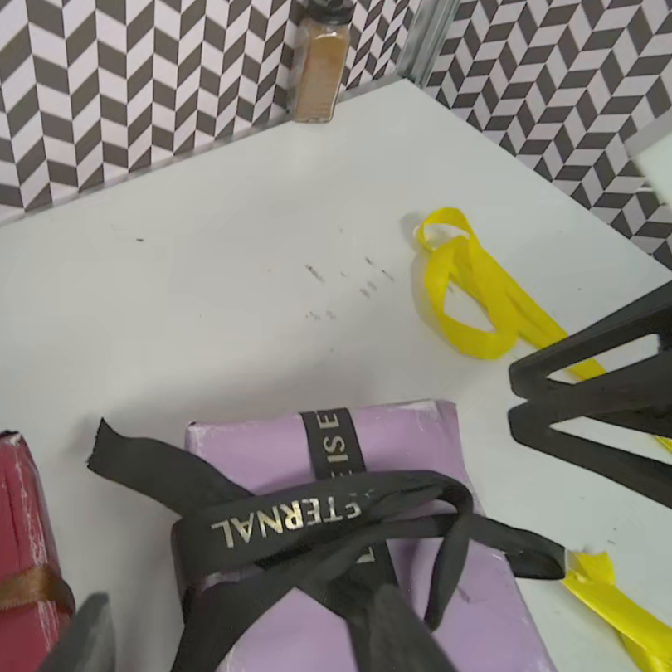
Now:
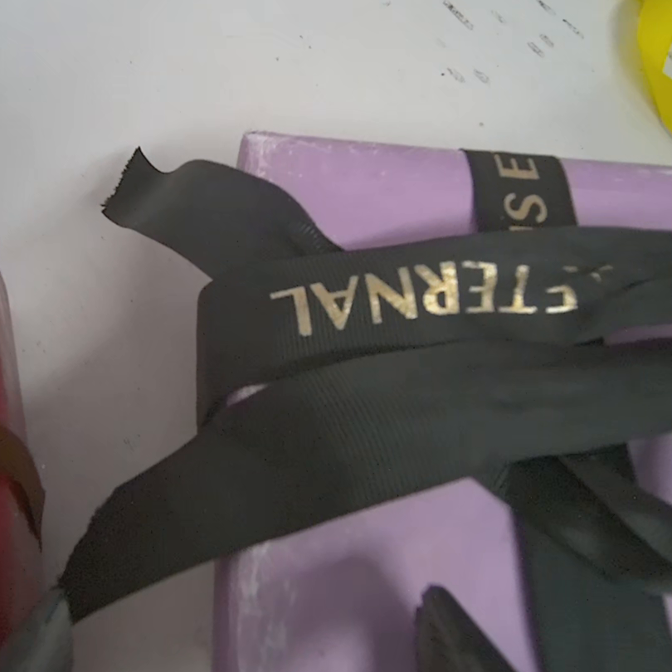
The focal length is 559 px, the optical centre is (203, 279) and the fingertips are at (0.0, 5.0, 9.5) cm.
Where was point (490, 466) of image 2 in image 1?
[319, 587]
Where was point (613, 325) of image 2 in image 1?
[378, 516]
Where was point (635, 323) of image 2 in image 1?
[388, 514]
